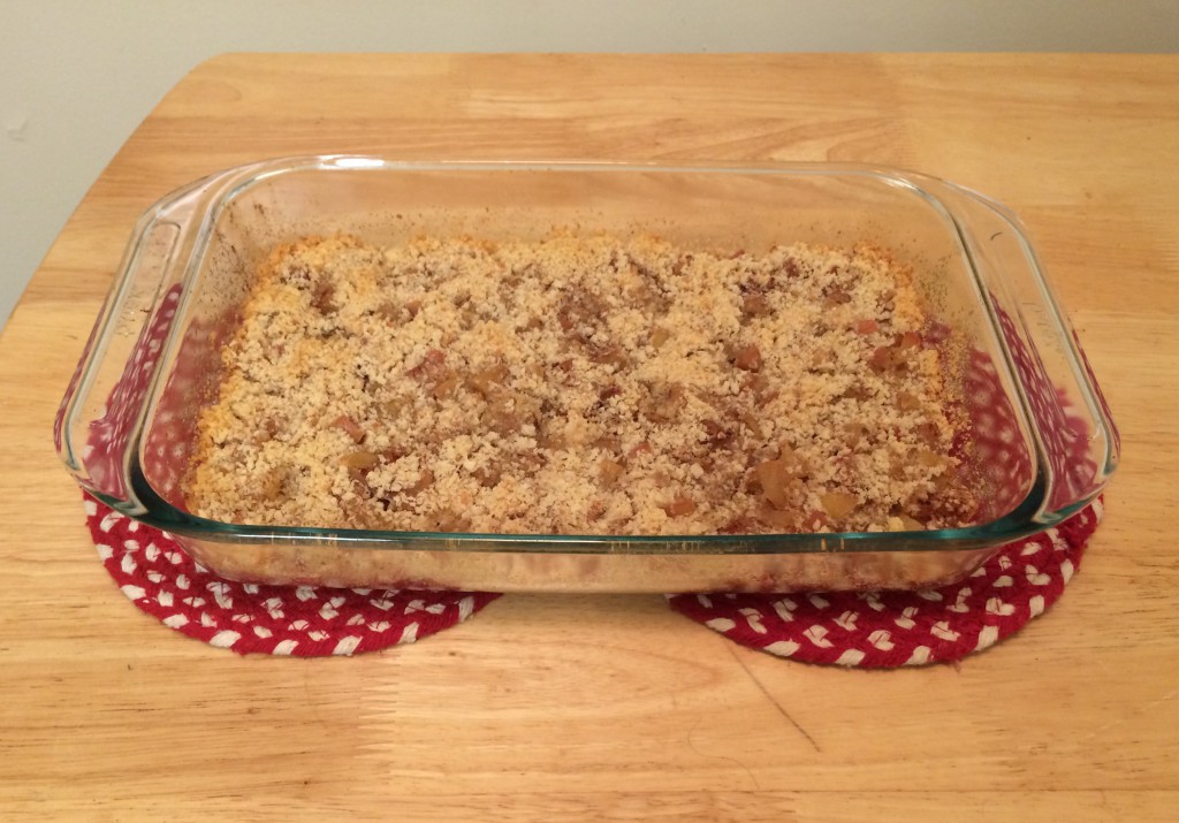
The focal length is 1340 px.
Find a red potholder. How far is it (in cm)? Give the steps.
Position in the image: (905, 614)
Edges: (676, 610), (1072, 574)
Apparent span = sqrt((1072 - 676)^2 + (610 - 574)^2) = 398 px
Real span: about 14.0 cm
Distance from the camera = focal length * real span / apparent span = 1340 * 14.0 / 398 = 47.1 cm
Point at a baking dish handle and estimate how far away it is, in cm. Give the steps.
Position in the image: (1040, 357)
Edges: (970, 190), (1092, 498)
Apparent span = sqrt((1092 - 970)^2 + (498 - 190)^2) = 331 px
Real span: about 12.1 cm
Distance from the camera = focal length * real span / apparent span = 1340 * 12.1 / 331 = 49.0 cm
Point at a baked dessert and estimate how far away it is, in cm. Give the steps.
Position in the image: (579, 391)
Edges: (219, 391), (956, 403)
Apparent span = sqrt((956 - 219)^2 + (403 - 391)^2) = 737 px
Real span: about 29.4 cm
Distance from the camera = focal length * real span / apparent span = 1340 * 29.4 / 737 = 53.5 cm
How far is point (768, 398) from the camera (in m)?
0.533
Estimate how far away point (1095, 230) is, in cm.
59.8
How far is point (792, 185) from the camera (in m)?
0.565
